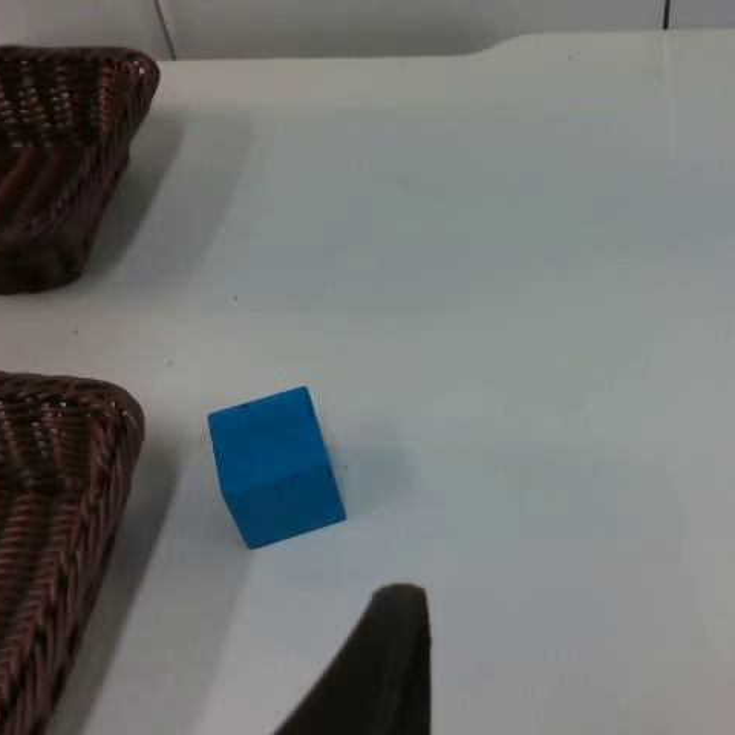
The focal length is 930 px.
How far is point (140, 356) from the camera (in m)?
0.533
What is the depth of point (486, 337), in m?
0.524
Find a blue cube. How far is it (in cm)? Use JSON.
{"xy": [277, 463], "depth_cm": 41.8}
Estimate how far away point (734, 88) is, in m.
0.663
